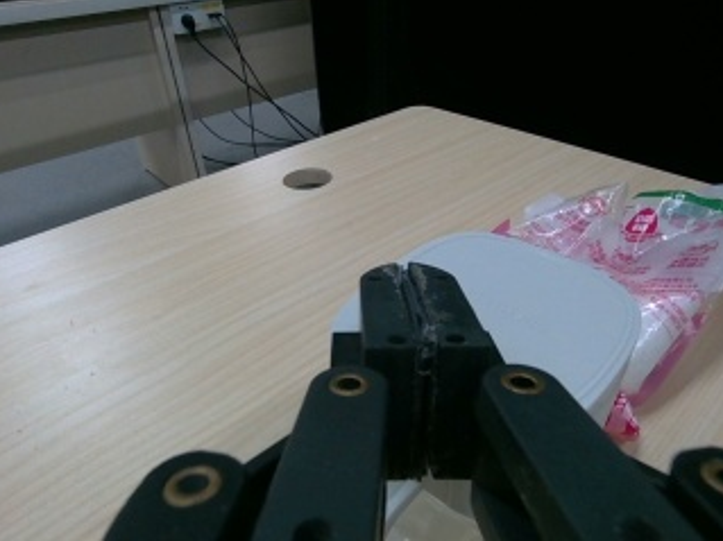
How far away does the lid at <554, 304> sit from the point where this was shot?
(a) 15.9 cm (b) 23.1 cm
a
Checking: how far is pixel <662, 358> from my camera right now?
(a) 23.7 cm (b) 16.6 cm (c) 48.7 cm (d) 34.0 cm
a
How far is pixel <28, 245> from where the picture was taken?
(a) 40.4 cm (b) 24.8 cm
a
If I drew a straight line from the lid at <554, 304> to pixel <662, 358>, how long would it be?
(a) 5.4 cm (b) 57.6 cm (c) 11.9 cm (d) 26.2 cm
c
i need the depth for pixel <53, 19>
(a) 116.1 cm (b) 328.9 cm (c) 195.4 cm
a
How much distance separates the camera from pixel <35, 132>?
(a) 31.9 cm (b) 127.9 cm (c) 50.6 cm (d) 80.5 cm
b
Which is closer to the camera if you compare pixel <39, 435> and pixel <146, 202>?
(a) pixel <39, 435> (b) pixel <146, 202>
a
